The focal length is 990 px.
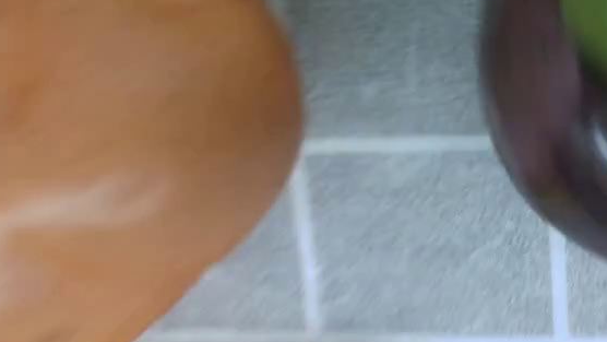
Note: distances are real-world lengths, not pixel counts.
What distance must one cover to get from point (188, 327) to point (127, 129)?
80 mm

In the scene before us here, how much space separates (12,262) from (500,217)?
87mm

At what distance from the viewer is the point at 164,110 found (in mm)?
140

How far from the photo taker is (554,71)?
4.75 inches

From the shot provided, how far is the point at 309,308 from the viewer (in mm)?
201

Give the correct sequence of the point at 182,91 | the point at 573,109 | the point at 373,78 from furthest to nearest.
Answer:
the point at 373,78 → the point at 182,91 → the point at 573,109

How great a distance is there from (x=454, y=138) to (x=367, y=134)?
0.055 feet

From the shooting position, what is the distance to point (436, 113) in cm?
18.2

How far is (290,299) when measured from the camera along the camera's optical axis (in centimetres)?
20.1

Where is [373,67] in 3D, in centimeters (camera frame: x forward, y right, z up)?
(18.3, 1.3, 1.9)

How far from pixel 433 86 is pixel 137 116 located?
63mm

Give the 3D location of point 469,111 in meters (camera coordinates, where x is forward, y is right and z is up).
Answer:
(0.180, 0.031, 0.011)

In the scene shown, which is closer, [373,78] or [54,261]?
[54,261]

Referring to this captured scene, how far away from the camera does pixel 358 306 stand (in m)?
0.197

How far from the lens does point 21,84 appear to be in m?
0.140

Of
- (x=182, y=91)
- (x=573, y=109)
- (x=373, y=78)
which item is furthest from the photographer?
(x=373, y=78)

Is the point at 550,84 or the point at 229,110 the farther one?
the point at 229,110

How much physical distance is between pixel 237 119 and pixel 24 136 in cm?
2.9

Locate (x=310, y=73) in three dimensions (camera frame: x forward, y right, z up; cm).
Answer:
(18.7, 0.1, 1.8)

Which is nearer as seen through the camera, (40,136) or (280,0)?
(40,136)

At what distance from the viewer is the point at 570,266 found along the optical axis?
182 millimetres

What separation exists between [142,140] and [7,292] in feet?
0.099

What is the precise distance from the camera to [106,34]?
0.139m
